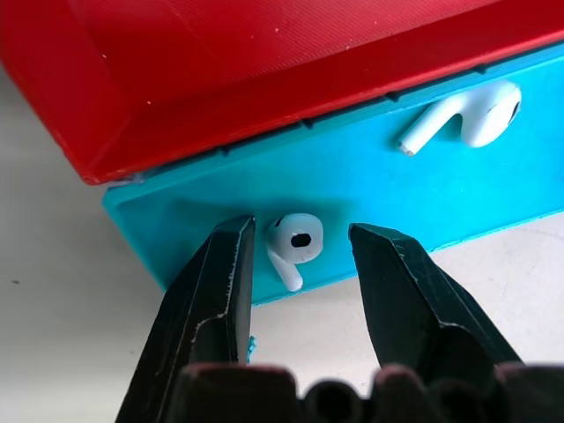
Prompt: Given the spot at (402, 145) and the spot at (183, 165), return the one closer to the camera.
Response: The spot at (183, 165)

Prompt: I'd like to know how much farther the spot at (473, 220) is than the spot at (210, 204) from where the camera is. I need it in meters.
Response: 0.024 m

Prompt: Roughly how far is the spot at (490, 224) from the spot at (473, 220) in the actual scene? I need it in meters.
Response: 0.007 m

